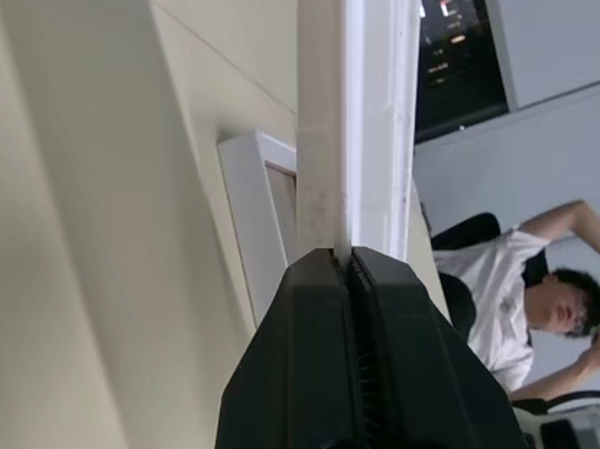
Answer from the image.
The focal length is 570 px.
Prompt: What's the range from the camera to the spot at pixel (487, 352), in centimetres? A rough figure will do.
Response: Around 130 cm.

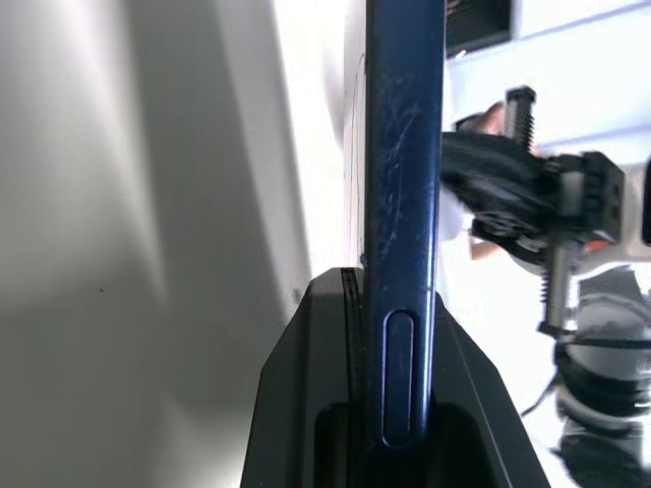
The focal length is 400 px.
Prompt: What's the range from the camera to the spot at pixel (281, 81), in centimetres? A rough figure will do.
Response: Around 16 cm.

